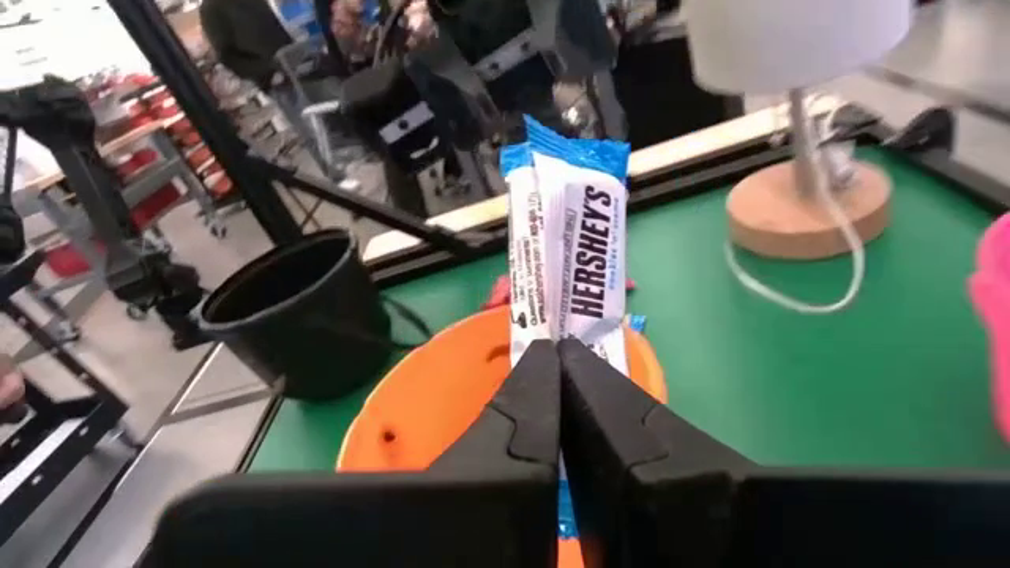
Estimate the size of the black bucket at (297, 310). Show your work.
Real size ≈ 14.7 cm
Edge pixels: (238, 354), (377, 289)
Size in the image = √((377 - 238)² + (354 - 289)²) = 153 px
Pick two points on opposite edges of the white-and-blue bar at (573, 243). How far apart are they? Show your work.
Real size ≈ 2.9 cm
Edge pixels: (508, 243), (624, 244)
Size in the image = √((624 - 508)² + (244 - 243)²) = 116 px
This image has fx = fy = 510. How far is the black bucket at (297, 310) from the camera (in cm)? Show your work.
Depth = focal length × real size / size in the image = 510 × 14.7 / 153 = 49.0 cm
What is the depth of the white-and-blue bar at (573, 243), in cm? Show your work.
Depth = focal length × real size / size in the image = 510 × 2.9 / 116 = 12.8 cm
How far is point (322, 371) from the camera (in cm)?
51.6
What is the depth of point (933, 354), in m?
0.35
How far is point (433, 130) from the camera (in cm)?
29.7
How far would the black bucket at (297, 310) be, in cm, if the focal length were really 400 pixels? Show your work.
Depth = focal length × real size / size in the image = 400 × 14.7 / 153 = 38.4 cm
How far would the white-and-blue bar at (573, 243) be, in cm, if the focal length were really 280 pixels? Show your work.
Depth = focal length × real size / size in the image = 280 × 2.9 / 116 = 7.0 cm
